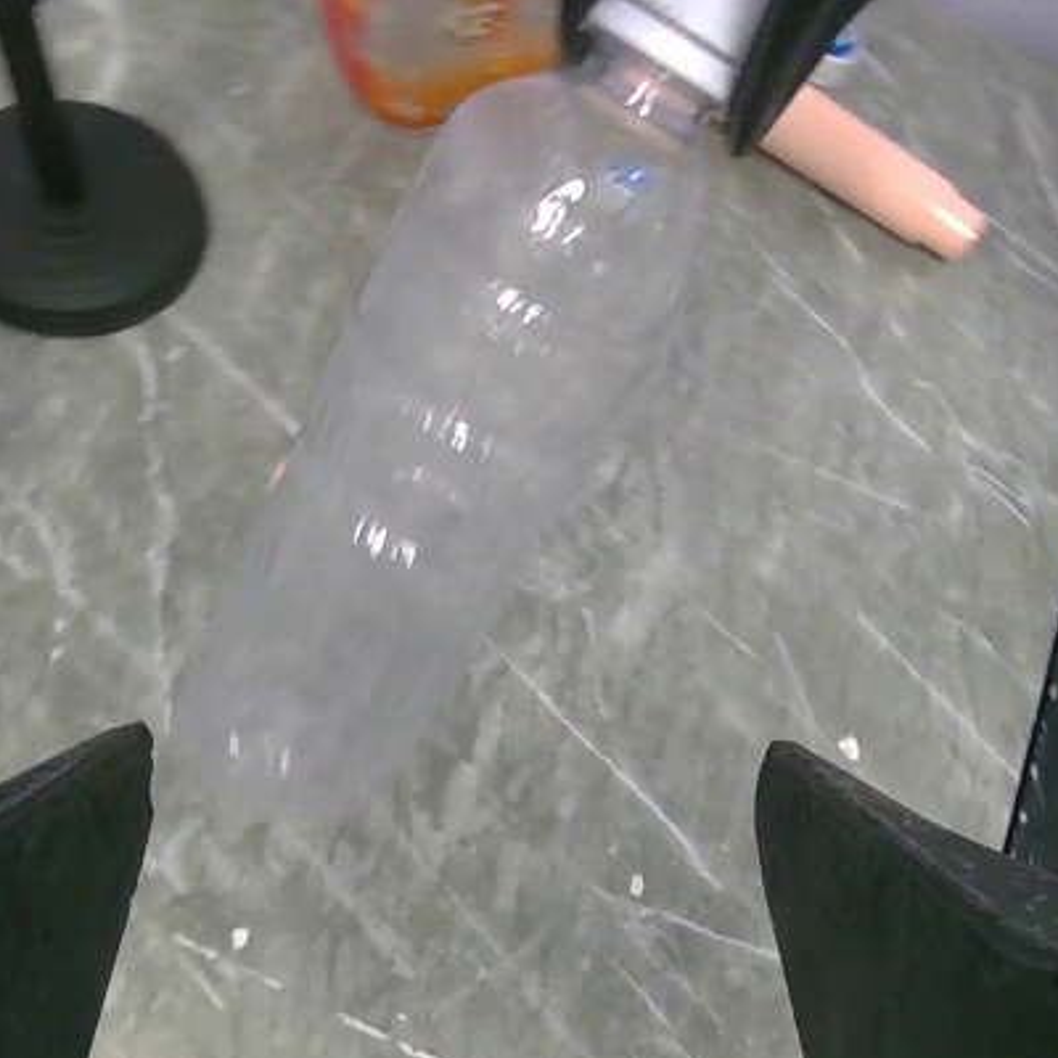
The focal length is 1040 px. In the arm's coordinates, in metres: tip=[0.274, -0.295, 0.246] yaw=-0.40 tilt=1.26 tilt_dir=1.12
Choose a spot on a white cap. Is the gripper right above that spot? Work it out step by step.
White cap: pixel (694, 38)
Going straight down, the gripper lands at: (375, 930)
Gap right in the picture: about 0.034 m
Gap up in the picture: about 0.120 m
Picture right, in the arm's axes = (cos(yaw), sin(yaw)) = (cos(-0.40), sin(-0.40)) = (0.921, -0.389)
Picture up, in the arm's axes = (-sin(yaw), cos(yaw)) = (0.389, 0.921)
Move = gap right * picture right + gap up * picture up = 0.034 * (0.921, -0.389) + 0.120 * (0.389, 0.921) = (0.078, 0.097) m
Target = tip + move = (0.274, -0.295) + (0.078, 0.097) = (0.352, -0.198) m
Distance to move = sqrt(0.078^2 + 0.097^2) = 0.124 m
Lined up (within 0.02 m)? 0.124 >= 0.02, so no
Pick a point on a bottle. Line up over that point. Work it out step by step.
Bottle: pixel (506, 329)
Going straight down, the gripper lands at: (375, 930)
Gap right in the picture: about 0.008 m
Gap up in the picture: about 0.084 m
Picture right, in the arm's axes = (cos(yaw), sin(yaw)) = (cos(-0.40), sin(-0.40)) = (0.921, -0.389)
Picture up, in the arm's axes = (-sin(yaw), cos(yaw)) = (0.389, 0.921)
Move = gap right * picture right + gap up * picture up = 0.008 * (0.921, -0.389) + 0.084 * (0.389, 0.921) = (0.040, 0.074) m
Target = tip + move = (0.274, -0.295) + (0.040, 0.074) = (0.314, -0.221) m
Distance to move = sqrt(0.040^2 + 0.074^2) = 0.084 m
Lined up to begin with (within 0.02 m)? 0.084 >= 0.02, so no
